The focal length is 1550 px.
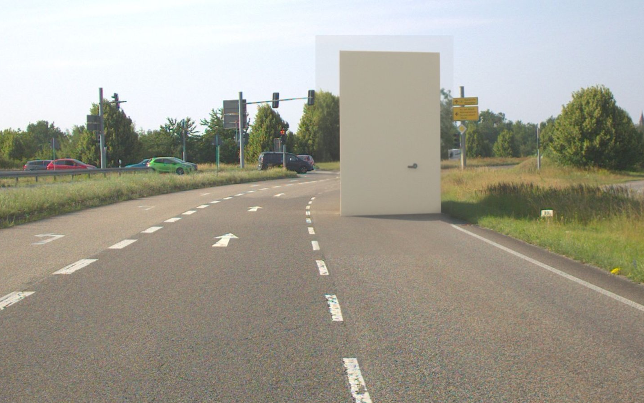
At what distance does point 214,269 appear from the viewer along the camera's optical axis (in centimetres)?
2116

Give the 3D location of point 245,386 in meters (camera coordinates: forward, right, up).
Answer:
(10.34, -0.51, -1.23)

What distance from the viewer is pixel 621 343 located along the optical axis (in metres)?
13.2

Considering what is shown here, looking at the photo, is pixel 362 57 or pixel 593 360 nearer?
pixel 593 360

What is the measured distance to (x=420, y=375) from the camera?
11.1 metres

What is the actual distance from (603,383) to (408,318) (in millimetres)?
4364

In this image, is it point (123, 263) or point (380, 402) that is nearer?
point (380, 402)

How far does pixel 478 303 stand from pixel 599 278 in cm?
426

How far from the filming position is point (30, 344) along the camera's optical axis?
12.6 metres

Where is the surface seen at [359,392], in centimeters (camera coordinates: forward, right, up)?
(1012, 24, -124)

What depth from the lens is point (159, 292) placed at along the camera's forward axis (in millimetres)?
17473

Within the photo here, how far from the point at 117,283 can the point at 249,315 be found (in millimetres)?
4035

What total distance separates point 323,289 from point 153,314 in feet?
11.0

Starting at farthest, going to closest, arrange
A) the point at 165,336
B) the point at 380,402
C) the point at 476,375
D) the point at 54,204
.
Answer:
the point at 54,204 → the point at 165,336 → the point at 476,375 → the point at 380,402

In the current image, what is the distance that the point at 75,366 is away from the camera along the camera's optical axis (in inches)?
444

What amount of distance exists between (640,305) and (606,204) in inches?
977

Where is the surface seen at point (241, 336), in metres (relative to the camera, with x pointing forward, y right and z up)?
(13.27, -0.69, -1.16)

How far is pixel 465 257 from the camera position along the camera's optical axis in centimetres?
2435

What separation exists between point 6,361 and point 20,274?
865 centimetres

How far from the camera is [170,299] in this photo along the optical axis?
16.7m

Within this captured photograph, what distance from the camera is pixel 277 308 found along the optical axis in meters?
15.8

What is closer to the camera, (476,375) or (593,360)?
(476,375)

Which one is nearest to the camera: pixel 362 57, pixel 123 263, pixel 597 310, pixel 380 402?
pixel 380 402
